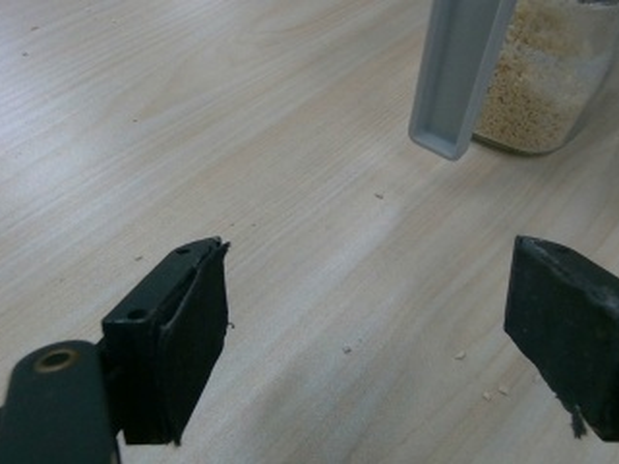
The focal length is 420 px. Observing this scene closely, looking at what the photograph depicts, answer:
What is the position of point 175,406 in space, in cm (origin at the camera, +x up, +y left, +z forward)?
(-2.9, 2.2, 7.0)

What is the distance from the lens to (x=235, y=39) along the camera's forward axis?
24.4 centimetres

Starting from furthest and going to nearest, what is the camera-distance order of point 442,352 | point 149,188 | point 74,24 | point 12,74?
1. point 74,24
2. point 12,74
3. point 149,188
4. point 442,352

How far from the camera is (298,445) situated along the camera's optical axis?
12.0 centimetres

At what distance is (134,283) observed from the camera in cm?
15.5

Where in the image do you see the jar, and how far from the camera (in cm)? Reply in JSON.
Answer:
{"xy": [552, 78], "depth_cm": 14.4}

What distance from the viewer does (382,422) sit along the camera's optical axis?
12.1cm

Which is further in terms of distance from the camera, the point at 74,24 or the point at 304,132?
the point at 74,24

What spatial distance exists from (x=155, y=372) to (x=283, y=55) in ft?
0.669

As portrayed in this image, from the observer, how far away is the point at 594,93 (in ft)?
0.512

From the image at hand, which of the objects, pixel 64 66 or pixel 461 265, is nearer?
pixel 461 265

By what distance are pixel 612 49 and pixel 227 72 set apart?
0.173m

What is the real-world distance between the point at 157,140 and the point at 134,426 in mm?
154

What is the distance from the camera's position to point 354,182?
0.571 feet

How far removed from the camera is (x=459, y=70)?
12.6 cm

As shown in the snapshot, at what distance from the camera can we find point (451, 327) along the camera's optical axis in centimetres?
13.5

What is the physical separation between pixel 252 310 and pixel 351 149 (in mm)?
84

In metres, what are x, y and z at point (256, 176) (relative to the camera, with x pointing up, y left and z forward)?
(0.023, 0.022, 0.180)
